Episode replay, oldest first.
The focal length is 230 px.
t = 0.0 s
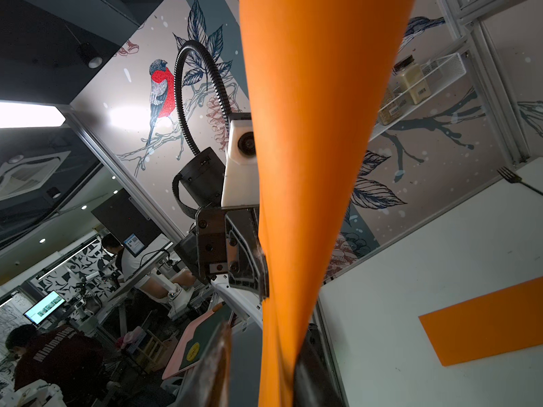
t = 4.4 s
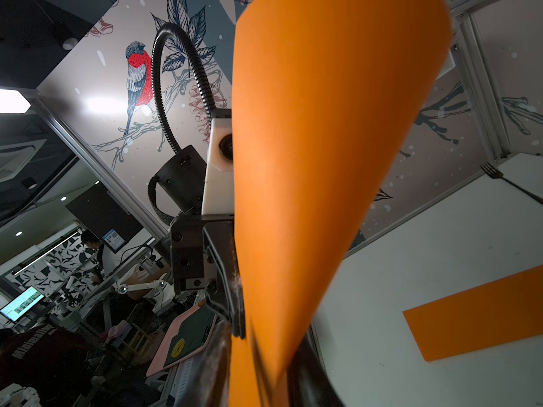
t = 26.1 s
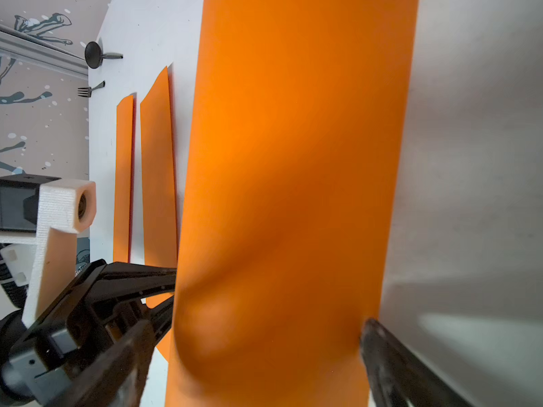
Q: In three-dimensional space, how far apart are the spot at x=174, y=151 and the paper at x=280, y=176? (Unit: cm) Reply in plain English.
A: The spot at x=174, y=151 and the paper at x=280, y=176 are 19.6 cm apart.
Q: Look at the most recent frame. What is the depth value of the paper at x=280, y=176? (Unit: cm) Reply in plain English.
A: The z-distance from the camera to the paper at x=280, y=176 is 8.1 cm.
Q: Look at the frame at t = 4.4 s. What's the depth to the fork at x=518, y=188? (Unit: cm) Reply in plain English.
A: The distance from the camera to the fork at x=518, y=188 is 60.3 cm.
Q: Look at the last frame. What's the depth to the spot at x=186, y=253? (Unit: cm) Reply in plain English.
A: The spot at x=186, y=253 sits 8.3 cm from the camera.
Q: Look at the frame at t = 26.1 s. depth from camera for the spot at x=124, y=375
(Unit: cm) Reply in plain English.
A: The photo places the spot at x=124, y=375 at a depth of 7.8 cm.
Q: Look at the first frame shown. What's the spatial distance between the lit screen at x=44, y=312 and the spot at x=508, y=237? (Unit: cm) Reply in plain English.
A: The straight-line distance between the lit screen at x=44, y=312 and the spot at x=508, y=237 is 403.4 cm.
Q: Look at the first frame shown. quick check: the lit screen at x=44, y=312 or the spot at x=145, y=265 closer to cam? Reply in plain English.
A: Between the lit screen at x=44, y=312 and the spot at x=145, y=265, the one that comes first in depth is the spot at x=145, y=265.
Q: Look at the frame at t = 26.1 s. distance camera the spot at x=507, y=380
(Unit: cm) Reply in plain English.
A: The spot at x=507, y=380 sits 8.3 cm from the camera.
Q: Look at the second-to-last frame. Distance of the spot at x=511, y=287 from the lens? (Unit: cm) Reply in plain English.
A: Along the camera's viewing axis, the spot at x=511, y=287 is 45.9 cm out.
